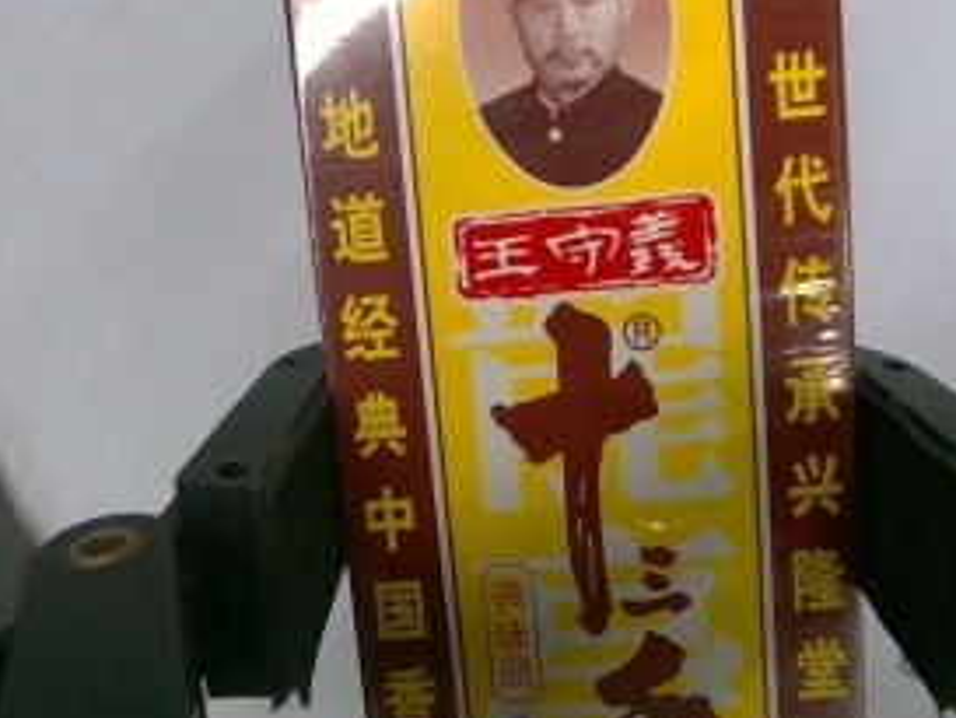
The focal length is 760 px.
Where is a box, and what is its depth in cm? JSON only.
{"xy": [572, 85], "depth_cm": 7.4}
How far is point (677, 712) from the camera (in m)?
0.079
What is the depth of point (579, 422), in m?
0.077
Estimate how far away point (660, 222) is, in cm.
7.5
